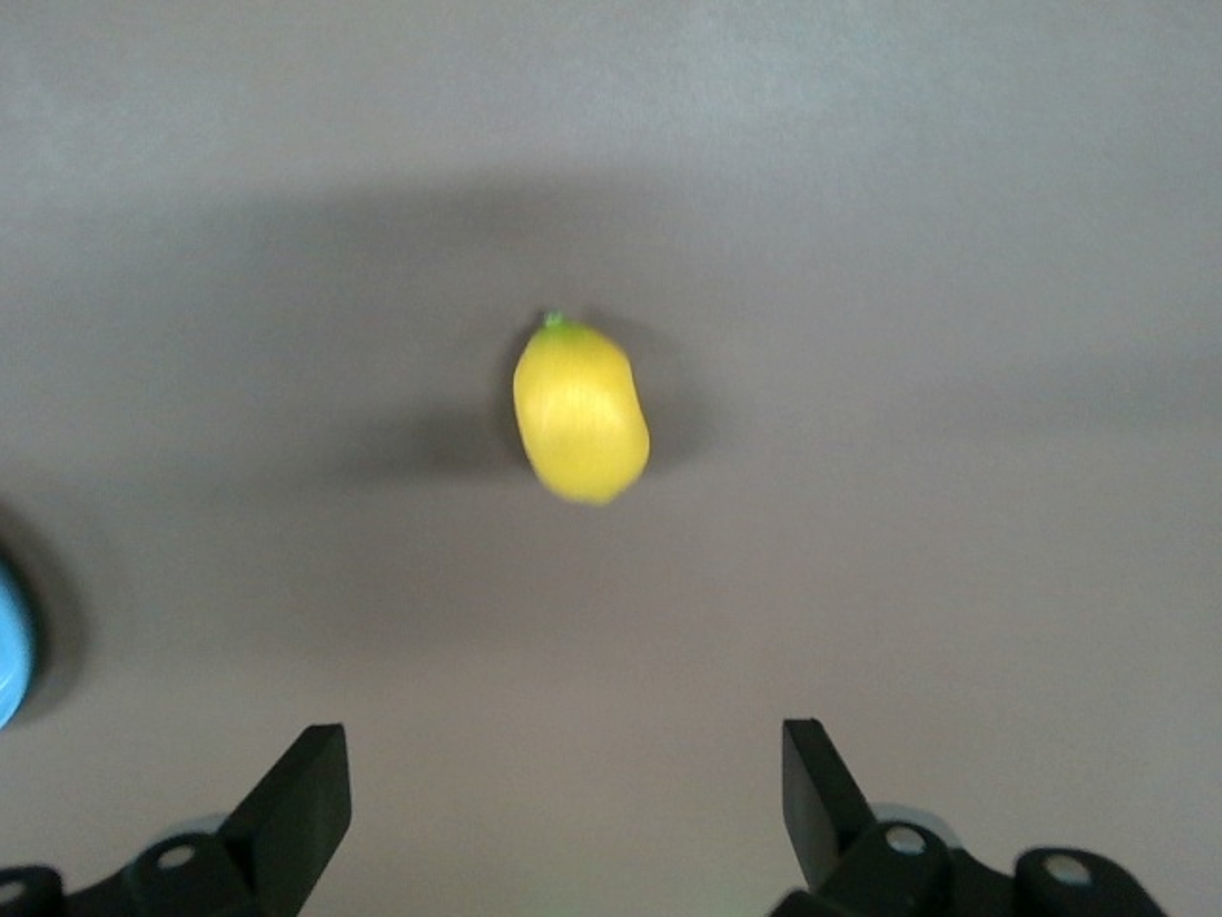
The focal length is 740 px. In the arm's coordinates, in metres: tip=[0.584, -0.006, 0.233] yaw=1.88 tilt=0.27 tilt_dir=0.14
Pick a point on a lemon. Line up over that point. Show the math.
Lemon: at (583, 428)
Where the gripper would land: (606, 437)
Offset right in the image: about -0.011 m
Offset up in the image: about 0.005 m
Image right, in the arm's axes = (cos(yaw), sin(yaw)) = (cos(1.88), sin(1.88)) = (-0.304, 0.953)
Image up, in the arm's axes = (-sin(yaw), cos(yaw)) = (-0.953, -0.304)
Move = offset right * image right + offset up * image up = -0.011 * (-0.304, 0.953) + 0.005 * (-0.953, -0.304) = (-0.001, -0.012) m
New position = tip + move = (0.584, -0.006) + (-0.001, -0.012) = (0.583, -0.018) m
Length of the move = sqrt((-0.001)^2 + (-0.012)^2) = 0.012 m
Already lined up (within 0.02 m)? 0.012 < 0.02, so yes
